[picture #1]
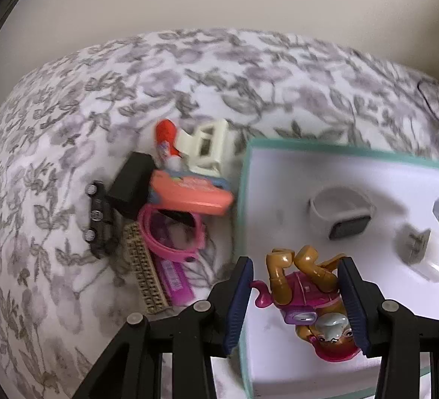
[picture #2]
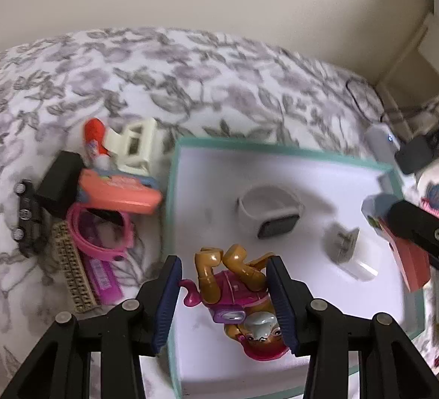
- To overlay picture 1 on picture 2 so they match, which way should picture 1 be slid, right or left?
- left
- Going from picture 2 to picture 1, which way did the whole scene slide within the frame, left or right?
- right
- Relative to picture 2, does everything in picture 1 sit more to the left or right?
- right
